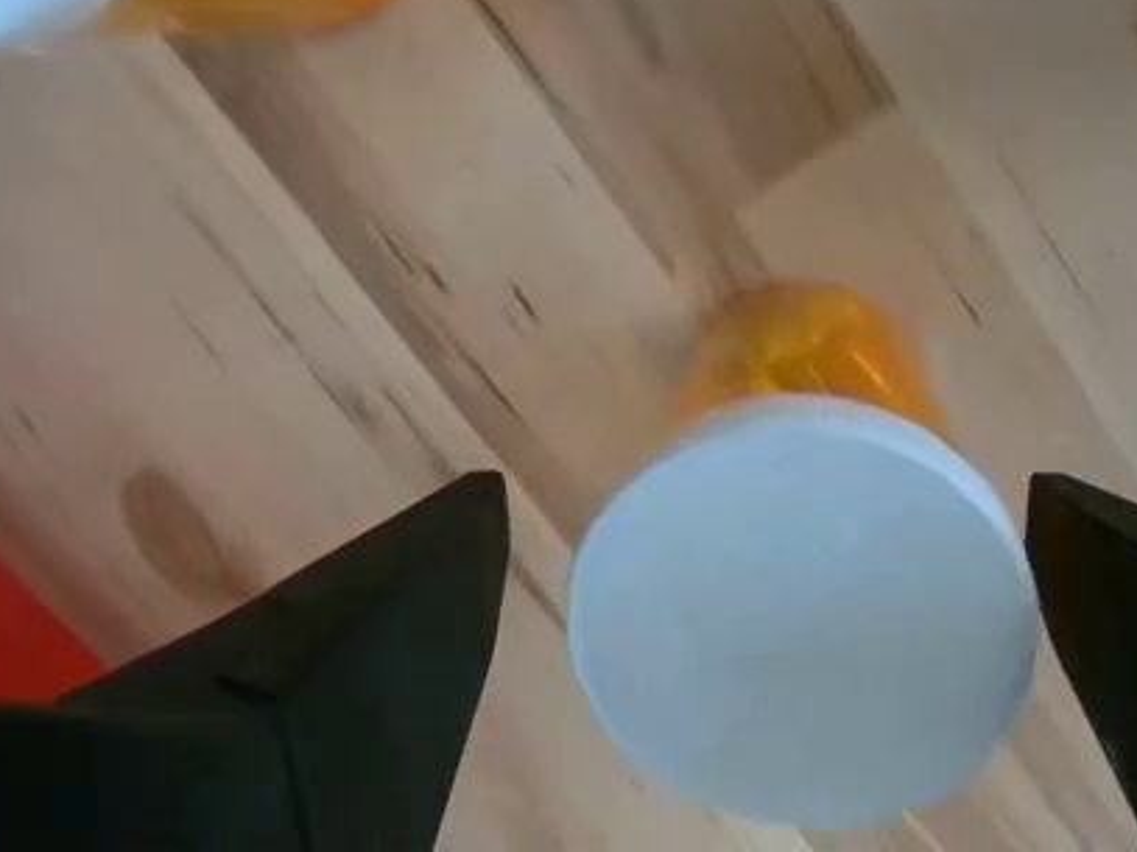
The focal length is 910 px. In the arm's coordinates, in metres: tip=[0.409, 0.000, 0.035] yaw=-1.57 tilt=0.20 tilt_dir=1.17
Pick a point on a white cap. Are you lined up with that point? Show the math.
White cap: at (803, 601)
Spot straight below the gripper: (777, 506)
Gap right in the image ≈ 0.005 m
Gap up in the image ≈ 0.004 m
Image right, in the arm's axes = (cos(yaw), sin(yaw)) = (cos(-1.57), sin(-1.57)) = (0.001, -1.000)
Image up, in the arm's axes = (-sin(yaw), cos(yaw)) = (1.000, 0.001)
Move = gap right · image right + gap up · image up = 0.005 · (0.001, -1.000) + 0.004 · (1.000, 0.001) = (0.004, -0.005) m
Goal = tip + move = (0.409, 0.000) + (0.004, -0.005) = (0.413, -0.005) m
Length of the move = √(0.004² + (-0.005)²) = 0.006 m
Lined up (within 0.02 m)? 0.006 < 0.02, so yes
